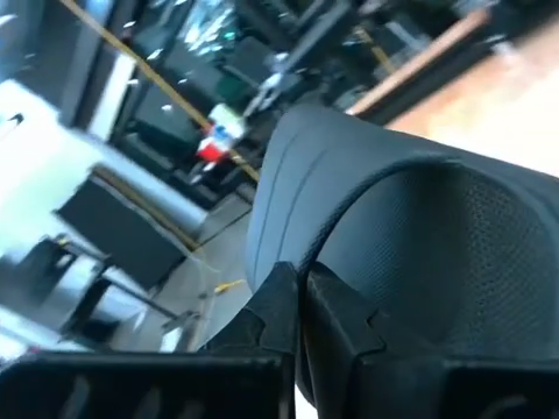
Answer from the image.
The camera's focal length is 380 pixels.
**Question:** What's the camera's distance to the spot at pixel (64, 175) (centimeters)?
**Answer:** I'd say 391.0 cm.

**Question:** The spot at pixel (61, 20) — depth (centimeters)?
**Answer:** Roughly 334.8 cm.

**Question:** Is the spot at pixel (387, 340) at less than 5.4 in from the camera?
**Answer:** yes

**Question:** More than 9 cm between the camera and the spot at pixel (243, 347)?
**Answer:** no

